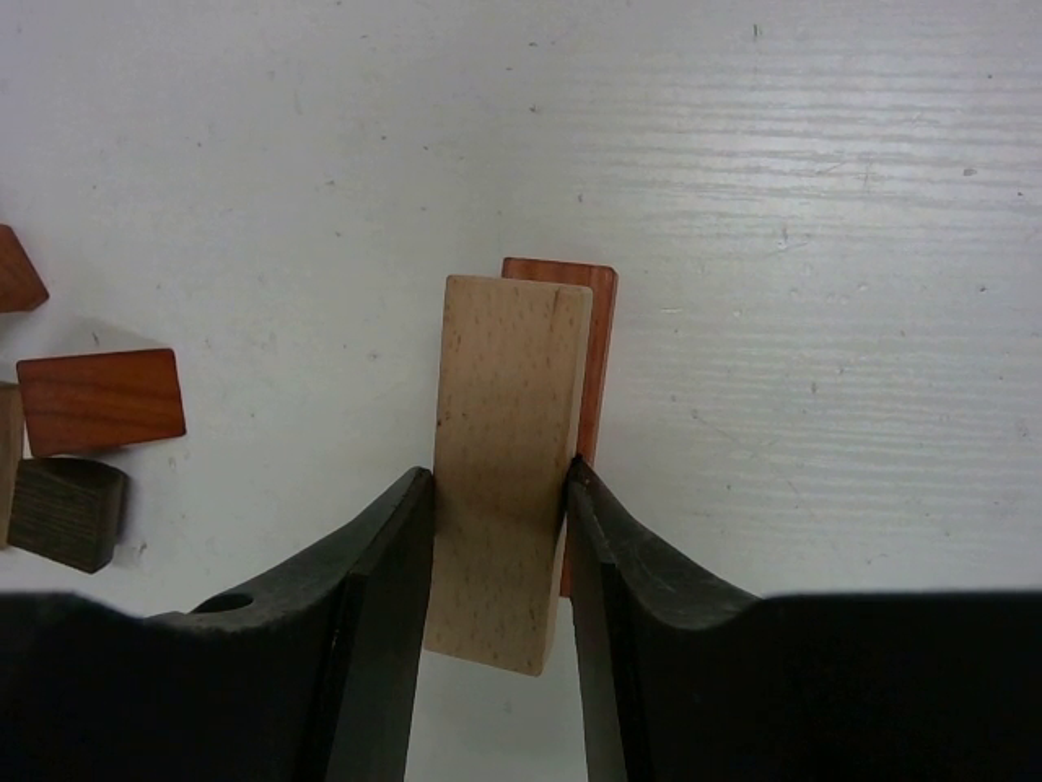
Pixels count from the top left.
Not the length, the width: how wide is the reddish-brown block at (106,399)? about 2.9 centimeters
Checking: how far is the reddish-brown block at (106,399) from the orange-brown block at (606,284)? about 15.9 centimeters
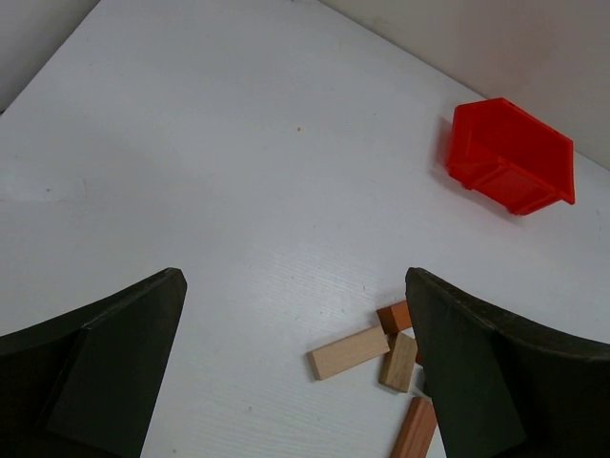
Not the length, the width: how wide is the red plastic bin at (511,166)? about 13.0 centimeters
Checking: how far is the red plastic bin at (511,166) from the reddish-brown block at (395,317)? about 26.5 centimeters
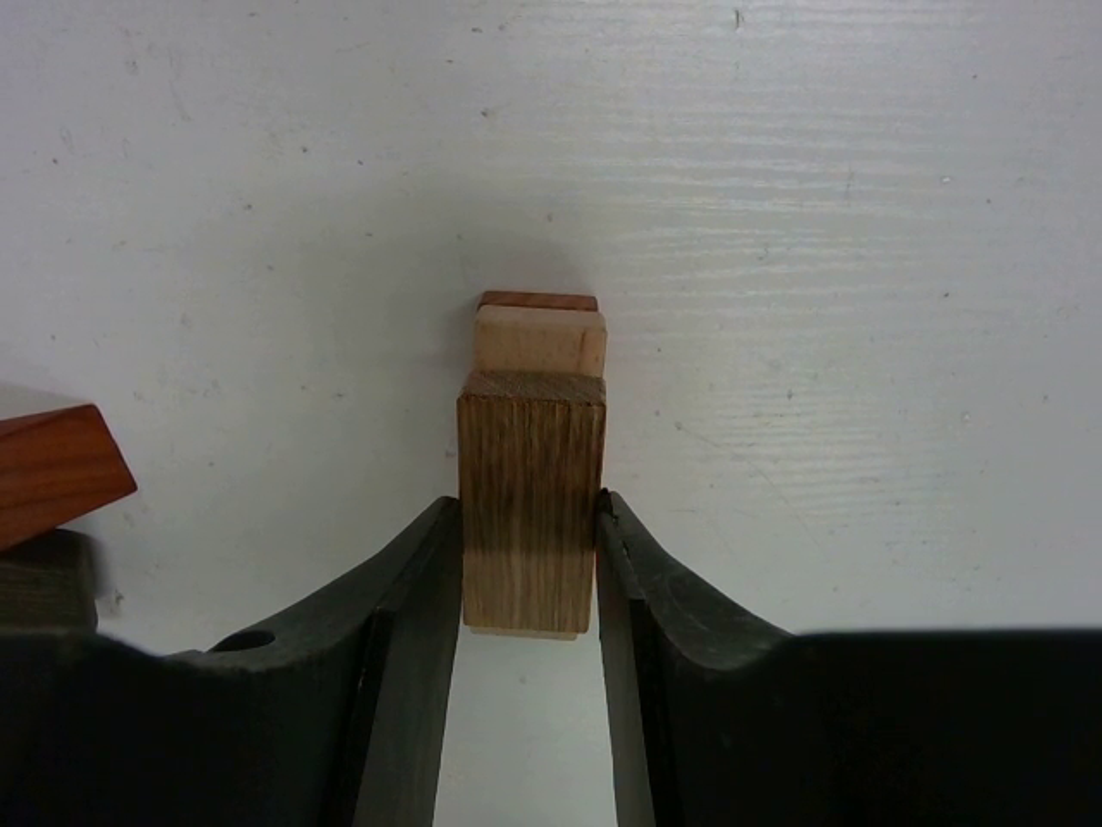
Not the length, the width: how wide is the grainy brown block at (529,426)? about 2.8 centimeters
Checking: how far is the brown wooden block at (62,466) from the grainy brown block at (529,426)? about 14.5 centimeters
